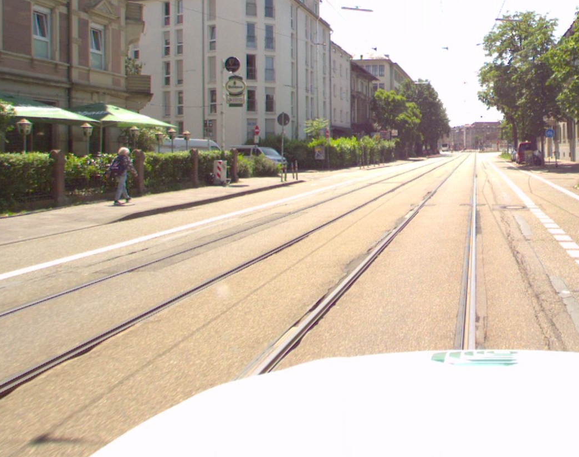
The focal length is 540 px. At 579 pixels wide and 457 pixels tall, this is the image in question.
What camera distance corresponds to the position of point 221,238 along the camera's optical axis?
35.5 ft

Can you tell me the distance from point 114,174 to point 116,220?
8.84 ft

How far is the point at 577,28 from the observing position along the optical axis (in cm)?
1715

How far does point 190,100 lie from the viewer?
168ft

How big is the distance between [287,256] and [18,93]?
62.2 feet

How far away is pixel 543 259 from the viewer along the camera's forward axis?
6834 mm

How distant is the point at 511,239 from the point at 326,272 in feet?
11.2

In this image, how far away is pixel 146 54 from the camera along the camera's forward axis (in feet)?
178

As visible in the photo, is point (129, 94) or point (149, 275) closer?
point (149, 275)

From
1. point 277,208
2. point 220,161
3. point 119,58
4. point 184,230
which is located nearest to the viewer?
point 184,230

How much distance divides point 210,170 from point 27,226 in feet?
36.6

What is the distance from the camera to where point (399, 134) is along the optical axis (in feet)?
248

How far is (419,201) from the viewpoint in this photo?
15.4m

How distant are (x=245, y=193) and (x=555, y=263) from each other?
1567 cm

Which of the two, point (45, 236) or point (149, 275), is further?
point (45, 236)

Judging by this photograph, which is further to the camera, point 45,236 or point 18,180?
point 18,180

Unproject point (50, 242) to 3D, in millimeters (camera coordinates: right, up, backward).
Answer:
(-4167, -143, -12211)

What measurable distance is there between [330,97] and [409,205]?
166 feet

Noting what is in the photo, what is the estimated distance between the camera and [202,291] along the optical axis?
22.0ft

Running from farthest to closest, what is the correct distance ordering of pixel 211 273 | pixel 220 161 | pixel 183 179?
pixel 220 161
pixel 183 179
pixel 211 273

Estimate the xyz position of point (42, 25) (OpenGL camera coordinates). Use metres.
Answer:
(-9.46, 8.30, -25.19)

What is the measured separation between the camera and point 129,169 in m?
17.3

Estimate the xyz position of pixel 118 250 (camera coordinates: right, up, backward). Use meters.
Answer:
(-2.58, -0.28, -10.33)
